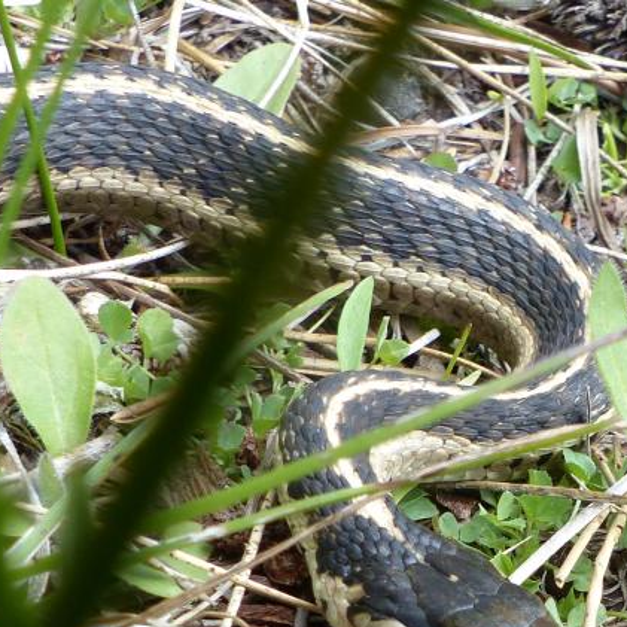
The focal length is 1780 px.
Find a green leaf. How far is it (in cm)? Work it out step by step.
Location: (48, 364)
Edges: (29, 279), (67, 450)
Size in the image = √((67 - 29)² + (450 - 279)²) = 175 px
Real size ≈ 1.8 cm
Distance = focal length · real size / size in the image = 1780 · 1.8 / 175 = 18.3 cm
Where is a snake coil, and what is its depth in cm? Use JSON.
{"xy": [358, 237], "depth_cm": 23.3}
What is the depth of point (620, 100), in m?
0.252
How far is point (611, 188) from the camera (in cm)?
24.4
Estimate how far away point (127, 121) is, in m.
0.230
